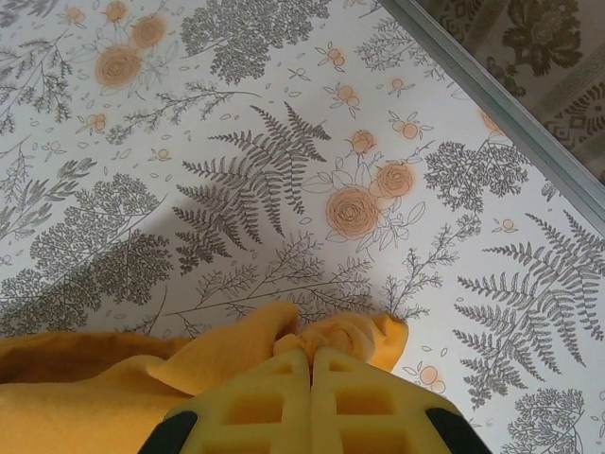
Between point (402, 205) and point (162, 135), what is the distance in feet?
0.661

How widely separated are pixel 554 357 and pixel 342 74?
26.5 cm

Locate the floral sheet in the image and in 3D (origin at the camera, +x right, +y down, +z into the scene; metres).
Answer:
[284, 142], at (-0.017, -0.067, 0.295)

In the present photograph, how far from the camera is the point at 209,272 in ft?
0.917

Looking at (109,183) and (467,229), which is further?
(109,183)

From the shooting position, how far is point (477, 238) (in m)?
0.273

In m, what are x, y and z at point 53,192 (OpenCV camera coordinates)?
(-0.206, -0.028, 0.298)

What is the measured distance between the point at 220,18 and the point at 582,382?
0.398 meters

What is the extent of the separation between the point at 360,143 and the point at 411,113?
0.048m

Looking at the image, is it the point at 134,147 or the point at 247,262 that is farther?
the point at 134,147

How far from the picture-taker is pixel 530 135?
32.9 cm

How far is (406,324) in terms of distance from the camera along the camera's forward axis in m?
0.264

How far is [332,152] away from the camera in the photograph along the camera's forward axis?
0.957ft

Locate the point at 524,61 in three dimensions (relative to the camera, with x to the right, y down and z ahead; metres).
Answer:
(0.183, -0.139, 0.305)

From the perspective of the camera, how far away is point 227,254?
0.923ft

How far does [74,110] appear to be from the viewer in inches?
12.23

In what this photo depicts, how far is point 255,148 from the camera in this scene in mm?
296
